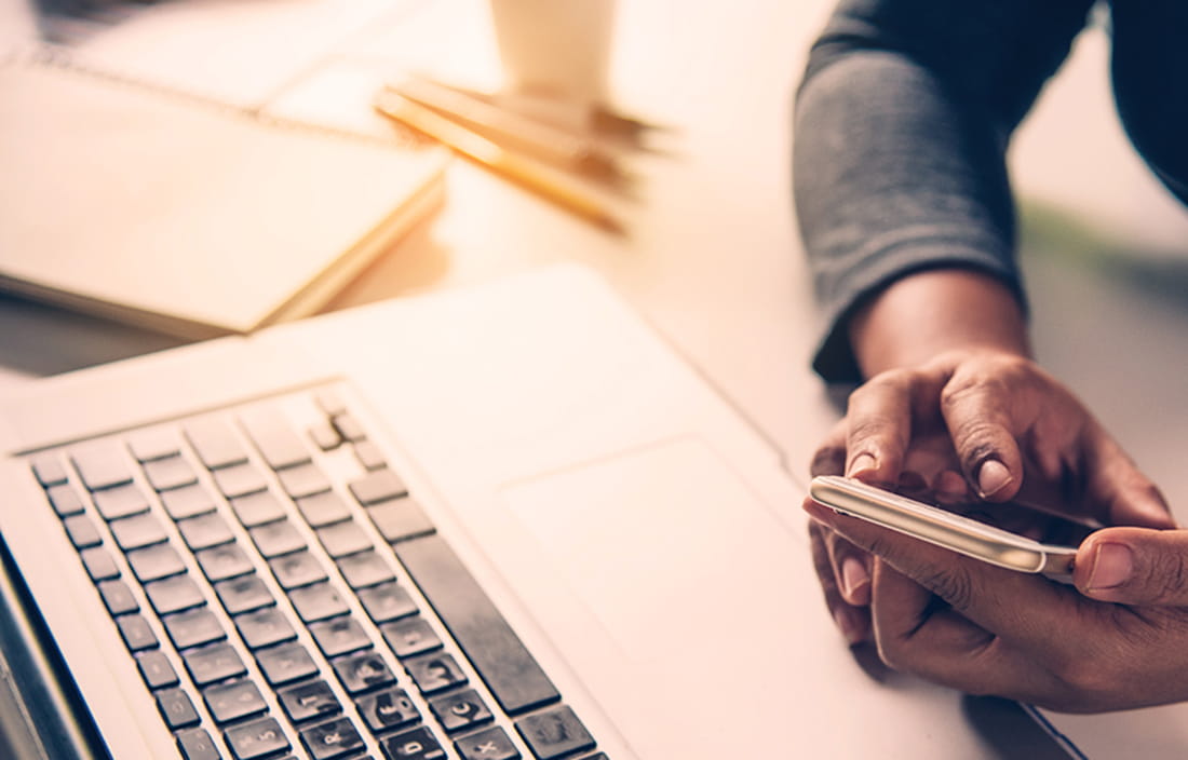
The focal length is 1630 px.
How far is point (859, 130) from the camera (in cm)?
97.1
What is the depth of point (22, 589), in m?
0.68
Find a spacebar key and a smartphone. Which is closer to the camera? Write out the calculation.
Spacebar key: pixel (476, 625), depth ≈ 68.1 cm
Smartphone: pixel (945, 527), depth ≈ 60.1 cm
Depths: 60.1 < 68.1
Closer: smartphone
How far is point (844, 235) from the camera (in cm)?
91.1
